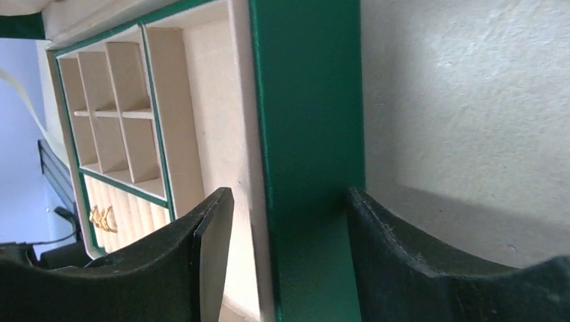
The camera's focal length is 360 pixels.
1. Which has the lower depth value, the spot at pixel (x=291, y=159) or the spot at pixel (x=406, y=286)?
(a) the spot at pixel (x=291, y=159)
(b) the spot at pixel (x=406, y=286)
b
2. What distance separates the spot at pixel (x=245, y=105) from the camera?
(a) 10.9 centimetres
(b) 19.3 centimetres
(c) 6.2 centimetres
a
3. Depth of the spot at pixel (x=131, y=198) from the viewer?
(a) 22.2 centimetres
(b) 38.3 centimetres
a
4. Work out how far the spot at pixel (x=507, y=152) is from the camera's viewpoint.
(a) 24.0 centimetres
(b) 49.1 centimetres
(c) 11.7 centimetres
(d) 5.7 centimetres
c
